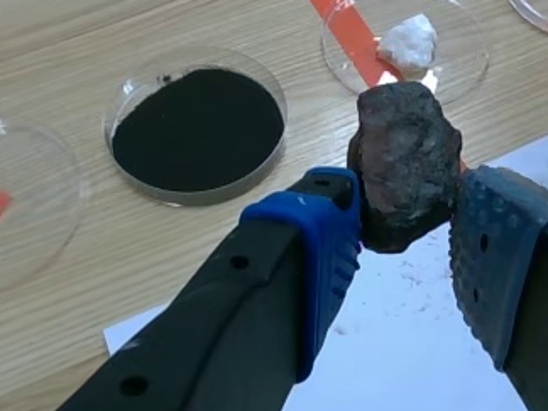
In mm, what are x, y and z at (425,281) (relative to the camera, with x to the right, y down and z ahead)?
(65, 33, 282)

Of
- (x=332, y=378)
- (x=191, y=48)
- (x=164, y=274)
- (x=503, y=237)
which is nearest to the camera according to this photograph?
(x=503, y=237)

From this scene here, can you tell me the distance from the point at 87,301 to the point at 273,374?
191 mm

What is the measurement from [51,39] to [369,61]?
16.8 centimetres

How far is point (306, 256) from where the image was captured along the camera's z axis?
0.387 ft

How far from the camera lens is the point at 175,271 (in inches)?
11.43

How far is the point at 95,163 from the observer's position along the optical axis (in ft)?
1.048

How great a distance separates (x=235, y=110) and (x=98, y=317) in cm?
11.6

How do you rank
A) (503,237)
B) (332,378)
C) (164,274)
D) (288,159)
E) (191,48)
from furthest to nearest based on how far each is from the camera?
(191,48)
(288,159)
(164,274)
(332,378)
(503,237)

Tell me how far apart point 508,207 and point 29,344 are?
220mm

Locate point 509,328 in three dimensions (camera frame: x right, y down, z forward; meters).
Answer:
(0.044, 0.023, 0.121)

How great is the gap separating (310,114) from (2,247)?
0.501 ft

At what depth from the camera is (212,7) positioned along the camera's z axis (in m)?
0.369

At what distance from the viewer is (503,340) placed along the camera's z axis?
123 mm

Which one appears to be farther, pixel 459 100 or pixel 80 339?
pixel 459 100

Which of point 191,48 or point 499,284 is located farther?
point 191,48

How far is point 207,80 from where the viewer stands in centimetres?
33.9

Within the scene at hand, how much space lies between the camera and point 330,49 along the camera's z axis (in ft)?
1.145

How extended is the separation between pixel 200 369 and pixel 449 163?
7.6cm

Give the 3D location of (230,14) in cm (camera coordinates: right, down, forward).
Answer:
(-2.3, -10.5, 36.6)

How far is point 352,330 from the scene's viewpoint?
0.273 metres

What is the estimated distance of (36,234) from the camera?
0.991ft

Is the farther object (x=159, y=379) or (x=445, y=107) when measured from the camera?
(x=445, y=107)
